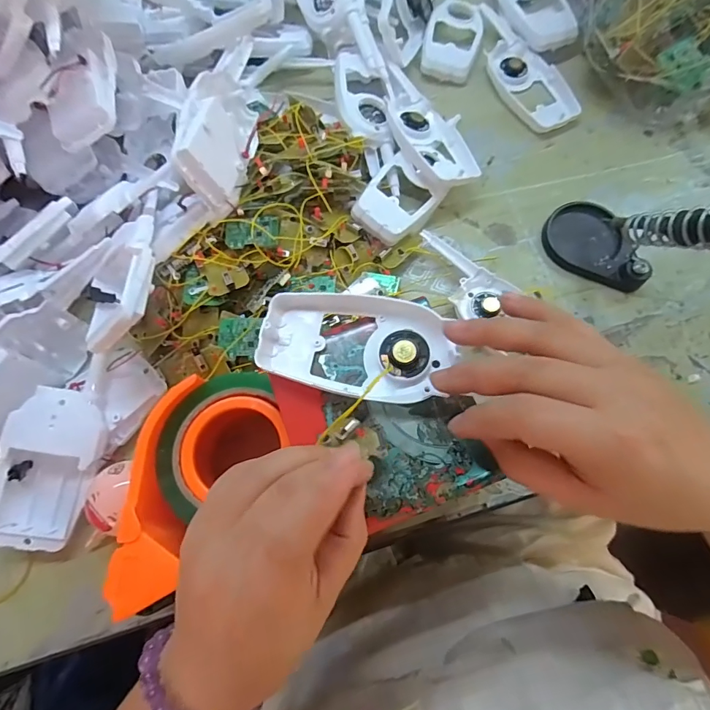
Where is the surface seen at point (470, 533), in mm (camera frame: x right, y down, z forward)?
(111, 172, 409)

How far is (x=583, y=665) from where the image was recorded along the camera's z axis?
0.804 ft

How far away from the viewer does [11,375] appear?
0.312m

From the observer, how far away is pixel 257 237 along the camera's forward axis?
0.351 meters

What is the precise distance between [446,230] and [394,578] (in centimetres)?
31.6

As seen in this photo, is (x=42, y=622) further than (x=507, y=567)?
No

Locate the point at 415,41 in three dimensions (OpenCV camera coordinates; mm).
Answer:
(66, -335, 457)

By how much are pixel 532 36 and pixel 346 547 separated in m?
0.511

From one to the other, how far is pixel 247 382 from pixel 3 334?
0.181m

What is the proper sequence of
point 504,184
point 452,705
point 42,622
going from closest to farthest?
point 452,705 → point 42,622 → point 504,184

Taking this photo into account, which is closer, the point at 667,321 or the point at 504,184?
the point at 667,321

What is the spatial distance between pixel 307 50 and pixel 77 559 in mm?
496

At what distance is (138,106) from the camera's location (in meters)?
0.367

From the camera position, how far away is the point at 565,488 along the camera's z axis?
0.193 meters

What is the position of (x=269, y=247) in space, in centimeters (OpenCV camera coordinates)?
(-6.9, -8.8, 35.0)

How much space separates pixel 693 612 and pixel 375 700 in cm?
32.7

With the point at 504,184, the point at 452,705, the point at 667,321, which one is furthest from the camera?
the point at 504,184

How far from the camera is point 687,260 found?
0.357 meters

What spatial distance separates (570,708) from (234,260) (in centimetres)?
35.9

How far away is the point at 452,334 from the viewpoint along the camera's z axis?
0.209 meters

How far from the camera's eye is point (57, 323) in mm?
332

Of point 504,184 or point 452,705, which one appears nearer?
point 452,705

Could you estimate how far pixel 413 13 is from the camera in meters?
0.452
